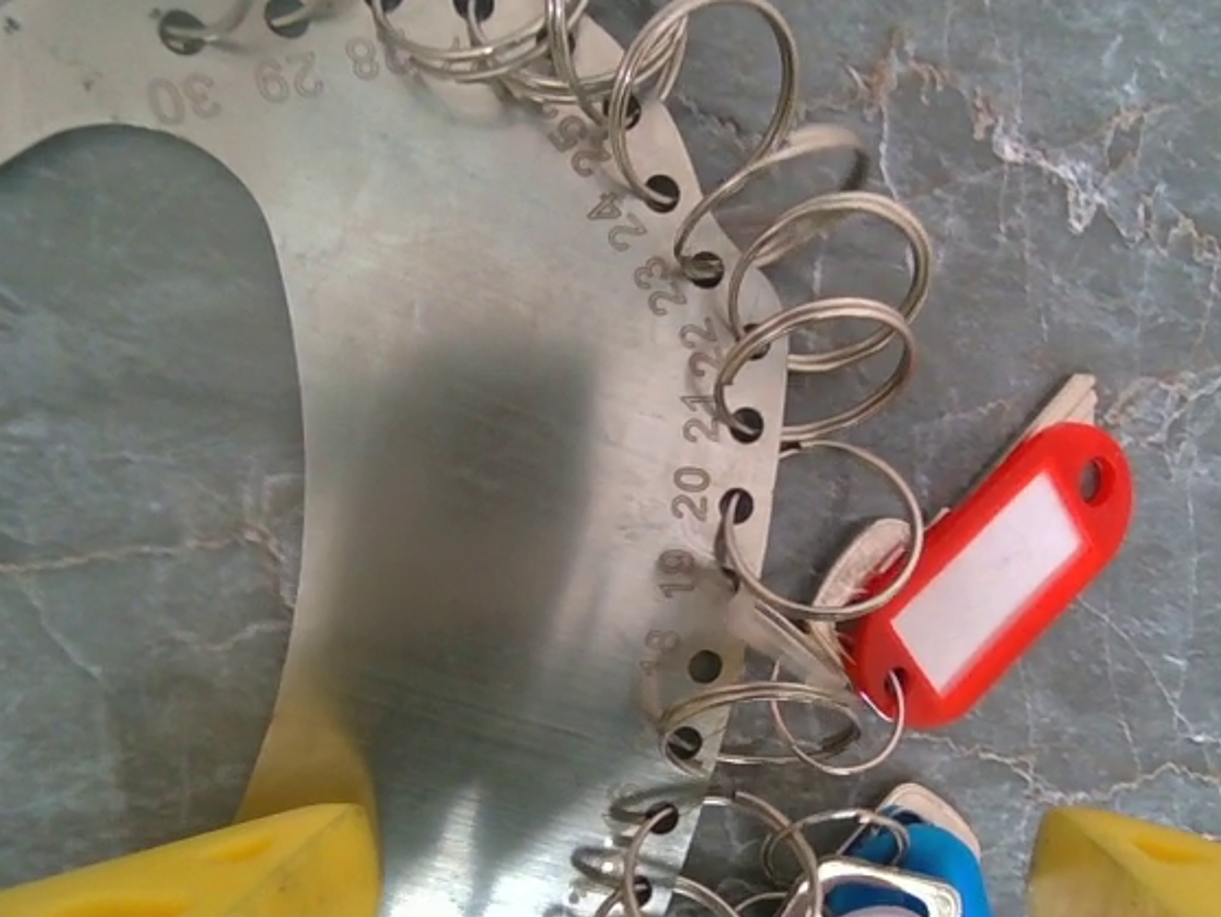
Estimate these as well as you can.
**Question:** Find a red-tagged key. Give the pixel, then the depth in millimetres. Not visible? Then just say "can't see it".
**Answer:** 994,576, 111 millimetres

